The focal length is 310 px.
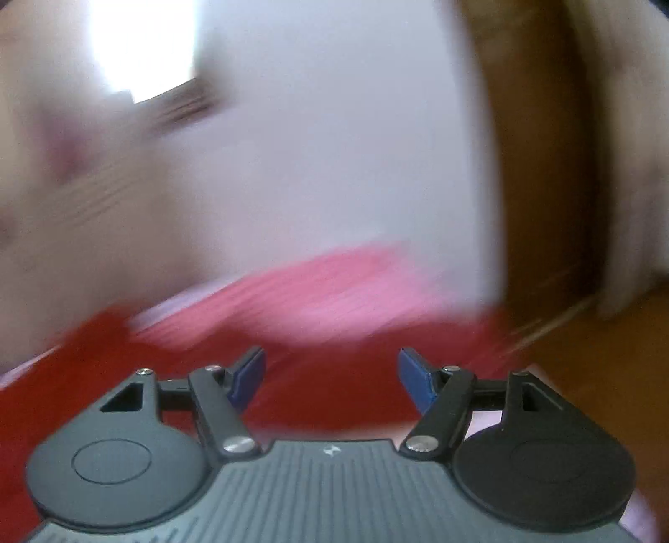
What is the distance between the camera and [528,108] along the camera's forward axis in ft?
1.684

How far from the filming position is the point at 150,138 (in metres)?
0.388

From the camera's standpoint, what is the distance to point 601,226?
660mm

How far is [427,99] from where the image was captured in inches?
18.86

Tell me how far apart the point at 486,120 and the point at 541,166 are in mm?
201

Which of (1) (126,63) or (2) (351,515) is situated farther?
(1) (126,63)

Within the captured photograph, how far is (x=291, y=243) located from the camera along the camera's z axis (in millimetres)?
560

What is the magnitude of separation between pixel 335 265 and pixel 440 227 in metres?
0.245

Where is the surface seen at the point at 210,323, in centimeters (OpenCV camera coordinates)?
(-19.2, 6.3, 44.9)

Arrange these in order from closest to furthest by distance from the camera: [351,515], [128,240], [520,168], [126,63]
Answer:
[351,515]
[126,63]
[128,240]
[520,168]

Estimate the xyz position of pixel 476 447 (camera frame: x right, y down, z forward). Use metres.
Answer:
(0.029, 0.034, 0.054)

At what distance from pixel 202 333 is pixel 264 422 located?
0.211 meters

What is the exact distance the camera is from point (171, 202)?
45.2 centimetres

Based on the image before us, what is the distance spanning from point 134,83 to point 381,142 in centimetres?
43.0

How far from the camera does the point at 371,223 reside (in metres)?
0.579

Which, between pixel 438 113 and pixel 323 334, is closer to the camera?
pixel 323 334

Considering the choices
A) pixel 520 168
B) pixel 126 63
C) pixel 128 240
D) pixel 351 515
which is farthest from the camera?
pixel 520 168

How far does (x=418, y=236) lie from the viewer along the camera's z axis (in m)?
0.615

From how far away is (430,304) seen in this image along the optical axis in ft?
1.331

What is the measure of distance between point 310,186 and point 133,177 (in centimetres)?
30.0

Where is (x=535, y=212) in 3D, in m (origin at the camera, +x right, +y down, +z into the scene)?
(0.488, -0.171, 0.642)

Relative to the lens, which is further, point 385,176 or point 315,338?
point 385,176

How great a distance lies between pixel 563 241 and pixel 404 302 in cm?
62.4
